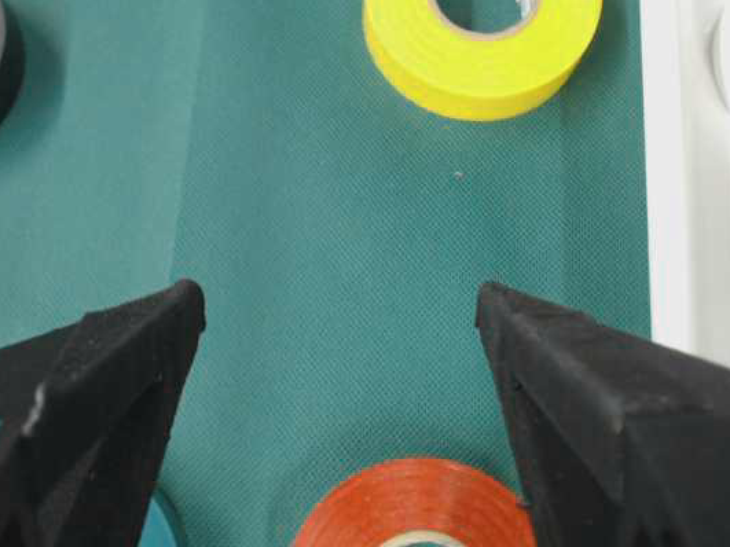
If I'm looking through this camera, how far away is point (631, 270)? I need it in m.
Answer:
0.272 m
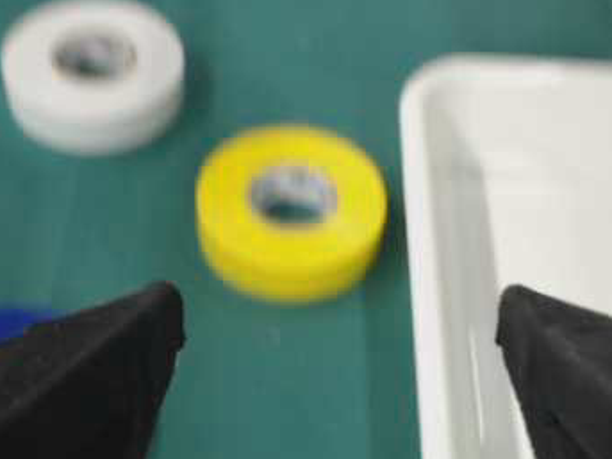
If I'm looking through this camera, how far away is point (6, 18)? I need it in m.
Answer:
0.535 m
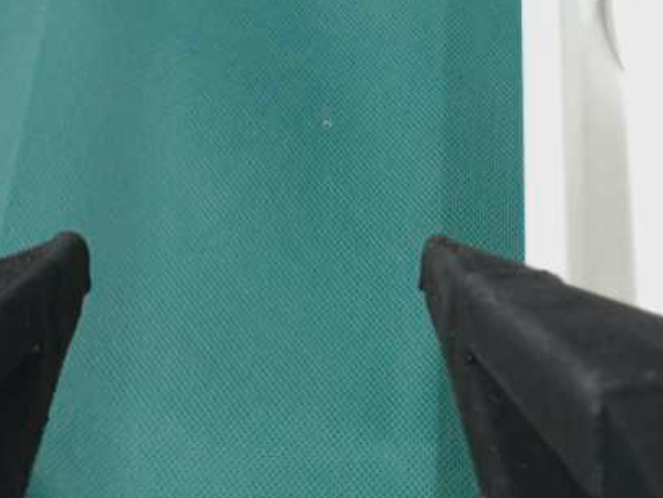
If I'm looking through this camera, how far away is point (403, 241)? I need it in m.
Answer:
0.293 m
